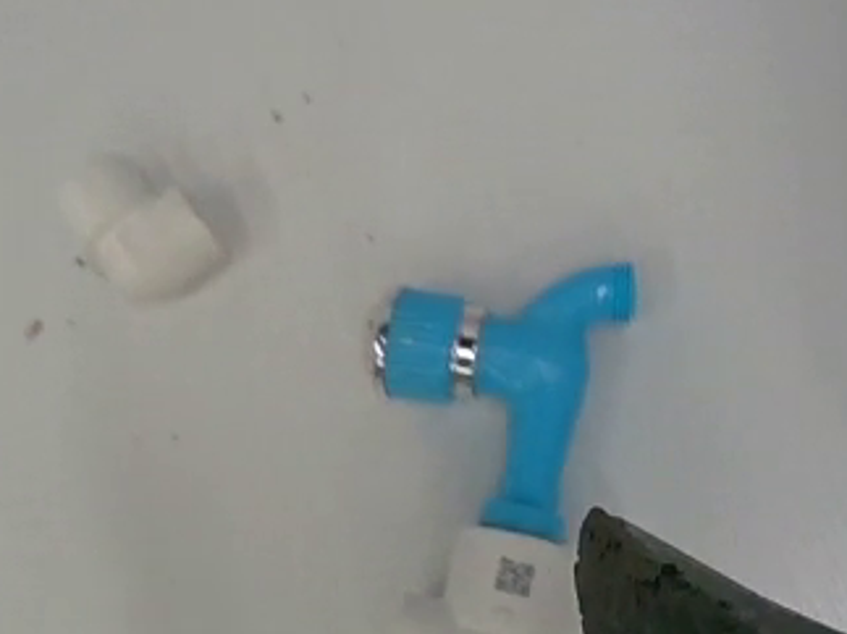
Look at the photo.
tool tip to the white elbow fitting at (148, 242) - 25.0 cm
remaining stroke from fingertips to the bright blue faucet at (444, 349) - 14.3 cm
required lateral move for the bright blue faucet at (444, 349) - right
